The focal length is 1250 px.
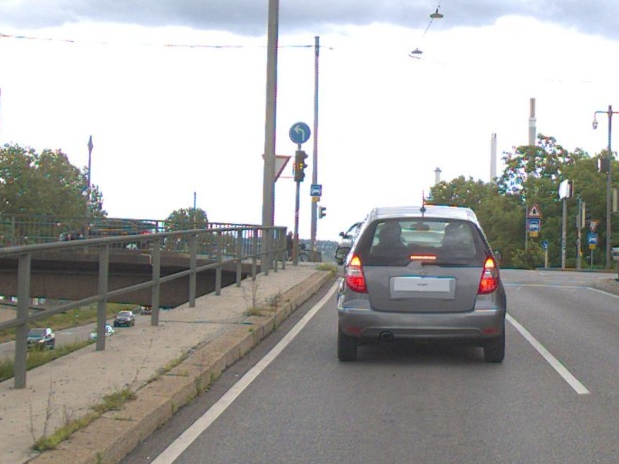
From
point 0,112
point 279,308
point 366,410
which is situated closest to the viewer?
point 366,410

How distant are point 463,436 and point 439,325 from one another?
150 inches

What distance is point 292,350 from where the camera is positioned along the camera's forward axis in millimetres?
13882

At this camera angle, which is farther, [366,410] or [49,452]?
[366,410]

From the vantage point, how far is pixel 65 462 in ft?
22.5

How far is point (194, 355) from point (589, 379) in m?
3.62

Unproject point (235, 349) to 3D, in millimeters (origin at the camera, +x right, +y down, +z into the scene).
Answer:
(-709, 1099, 12496)

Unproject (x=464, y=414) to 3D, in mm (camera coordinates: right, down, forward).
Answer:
(1168, 1313, 9412)

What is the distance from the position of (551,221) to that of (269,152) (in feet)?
154

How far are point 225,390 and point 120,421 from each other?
8.22 feet

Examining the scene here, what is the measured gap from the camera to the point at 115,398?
8.80 m

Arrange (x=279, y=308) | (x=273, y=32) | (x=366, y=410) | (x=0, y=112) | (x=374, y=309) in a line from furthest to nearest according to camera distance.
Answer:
(x=0, y=112), (x=273, y=32), (x=279, y=308), (x=374, y=309), (x=366, y=410)

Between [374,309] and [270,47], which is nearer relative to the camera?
[374,309]

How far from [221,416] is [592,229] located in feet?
208

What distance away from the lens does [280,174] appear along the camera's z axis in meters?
35.4

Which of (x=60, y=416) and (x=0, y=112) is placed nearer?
(x=60, y=416)

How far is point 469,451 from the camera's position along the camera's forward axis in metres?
7.95

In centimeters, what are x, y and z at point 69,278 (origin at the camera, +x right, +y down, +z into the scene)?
(-718, 132, 3892)

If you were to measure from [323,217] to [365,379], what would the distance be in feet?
172

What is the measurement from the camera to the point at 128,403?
8.66 metres

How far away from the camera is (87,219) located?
37604mm

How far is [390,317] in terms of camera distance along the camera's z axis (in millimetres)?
12245

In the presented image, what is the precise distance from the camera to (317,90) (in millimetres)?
66862
